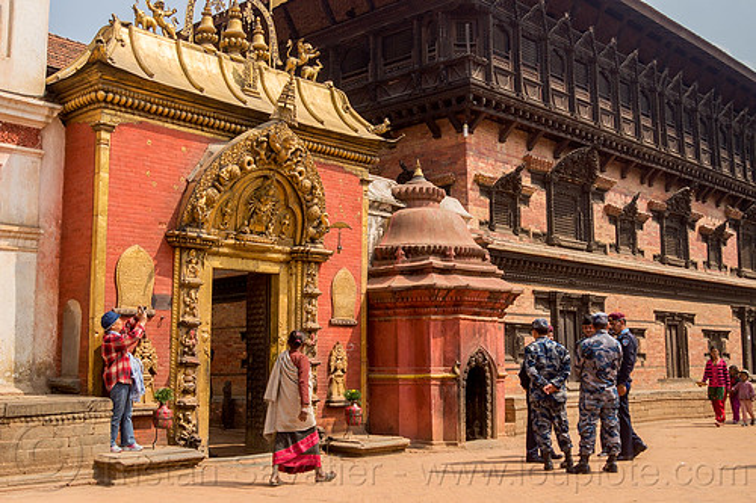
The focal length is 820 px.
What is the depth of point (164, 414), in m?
10.48
